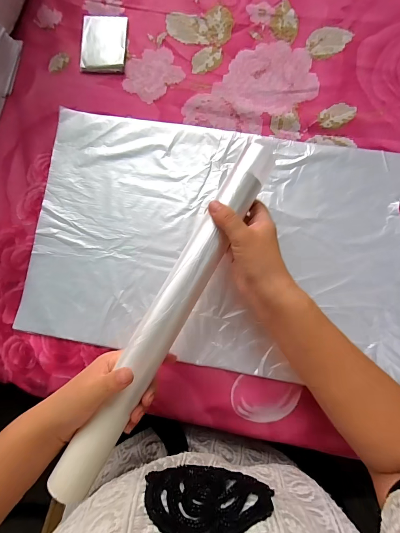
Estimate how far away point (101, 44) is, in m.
0.40
